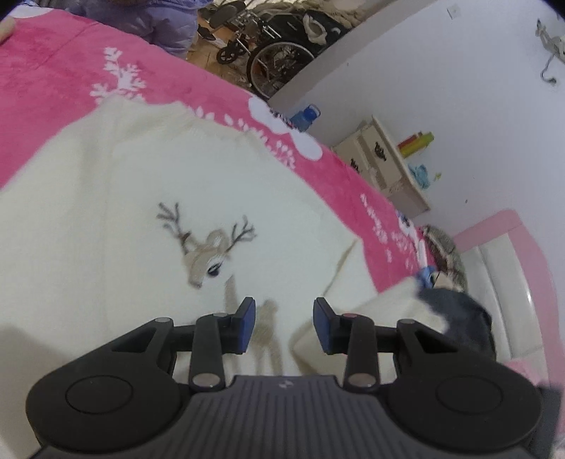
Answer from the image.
[INFO] pixel (x=220, y=123) z-depth (centimeters): 31.3
[INFO] lens-to-pixel (x=461, y=132) distance (centimeters): 130.5
[INFO] pixel (x=143, y=41) range from camera (centimeters): 26.0
[INFO] pixel (x=141, y=306) observed depth (centimeters): 16.0
[INFO] pixel (x=143, y=41) distance from pixel (x=143, y=133) (centimeters): 19.9
[INFO] distance from camera to pixel (x=143, y=398) (centimeters): 4.9
[INFO] depth reading for pixel (x=190, y=440) (centimeters): 4.0
